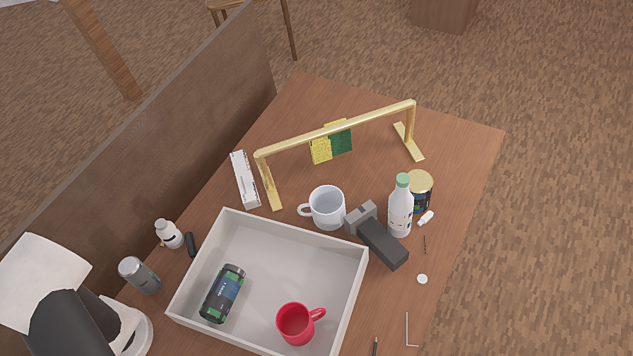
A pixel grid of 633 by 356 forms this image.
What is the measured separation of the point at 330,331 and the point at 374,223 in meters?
0.284

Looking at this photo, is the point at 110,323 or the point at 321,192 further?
the point at 321,192

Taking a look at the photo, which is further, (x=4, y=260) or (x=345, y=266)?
(x=345, y=266)

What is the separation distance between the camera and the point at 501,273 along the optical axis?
171.8cm

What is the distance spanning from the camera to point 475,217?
1870mm

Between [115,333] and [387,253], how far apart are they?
2.075 ft

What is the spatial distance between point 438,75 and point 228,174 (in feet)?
5.130

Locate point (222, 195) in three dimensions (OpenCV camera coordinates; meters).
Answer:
(-0.277, 0.051, 1.250)

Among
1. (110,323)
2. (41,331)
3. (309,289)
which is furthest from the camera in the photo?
(309,289)

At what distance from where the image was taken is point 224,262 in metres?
1.122

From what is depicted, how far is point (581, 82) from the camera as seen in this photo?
2.244m

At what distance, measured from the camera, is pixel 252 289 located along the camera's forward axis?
1069 mm

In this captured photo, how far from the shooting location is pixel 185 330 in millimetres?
1033

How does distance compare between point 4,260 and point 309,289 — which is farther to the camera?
point 309,289

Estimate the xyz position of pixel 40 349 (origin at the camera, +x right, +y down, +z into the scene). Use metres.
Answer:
(-0.371, 0.231, 0.573)

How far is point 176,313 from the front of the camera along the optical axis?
1.022 metres

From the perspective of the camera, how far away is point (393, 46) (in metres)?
2.583

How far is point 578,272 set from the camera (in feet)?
5.522

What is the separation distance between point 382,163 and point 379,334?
1.601ft

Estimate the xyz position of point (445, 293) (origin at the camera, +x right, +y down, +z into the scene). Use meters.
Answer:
(0.514, 0.460, 1.697)

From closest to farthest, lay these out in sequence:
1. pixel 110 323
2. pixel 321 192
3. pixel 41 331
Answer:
pixel 41 331 < pixel 110 323 < pixel 321 192

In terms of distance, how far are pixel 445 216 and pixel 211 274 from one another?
24.87 inches

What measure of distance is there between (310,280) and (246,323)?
0.184m
